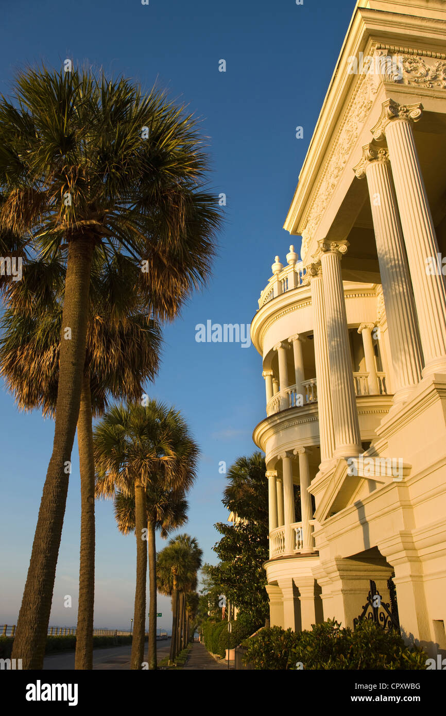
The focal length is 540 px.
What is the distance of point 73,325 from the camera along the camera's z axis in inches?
351

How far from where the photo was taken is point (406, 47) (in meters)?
9.67

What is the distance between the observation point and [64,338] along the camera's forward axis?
8828mm

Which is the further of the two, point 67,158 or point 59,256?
point 59,256

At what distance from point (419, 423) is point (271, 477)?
16051 millimetres

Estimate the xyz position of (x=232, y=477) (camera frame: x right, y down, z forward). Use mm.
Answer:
(537, 6753, 30281)

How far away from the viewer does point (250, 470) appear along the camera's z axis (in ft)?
98.2

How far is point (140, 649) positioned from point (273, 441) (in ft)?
29.0

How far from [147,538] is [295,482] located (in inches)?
287

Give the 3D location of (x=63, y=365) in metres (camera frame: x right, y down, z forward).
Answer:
(-2.59, 0.12, 8.70)

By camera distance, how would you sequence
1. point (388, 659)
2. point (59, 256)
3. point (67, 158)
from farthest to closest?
point (59, 256) > point (67, 158) > point (388, 659)

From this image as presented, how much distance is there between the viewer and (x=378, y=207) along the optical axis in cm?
945

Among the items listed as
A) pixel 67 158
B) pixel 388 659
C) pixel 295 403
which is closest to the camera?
pixel 388 659

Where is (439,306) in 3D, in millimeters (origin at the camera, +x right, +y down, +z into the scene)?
(3028, -717, 7508)

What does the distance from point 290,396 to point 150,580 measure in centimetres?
1120

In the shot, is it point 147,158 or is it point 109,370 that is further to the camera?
point 109,370

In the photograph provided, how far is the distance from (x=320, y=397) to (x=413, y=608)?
19.4 feet

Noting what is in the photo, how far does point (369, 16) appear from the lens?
945 cm

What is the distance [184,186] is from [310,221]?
5355 mm

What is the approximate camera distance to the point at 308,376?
26.2m

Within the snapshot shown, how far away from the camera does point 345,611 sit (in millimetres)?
9039

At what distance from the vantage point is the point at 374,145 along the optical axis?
32.2ft

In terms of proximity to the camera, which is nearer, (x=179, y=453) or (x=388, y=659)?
(x=388, y=659)
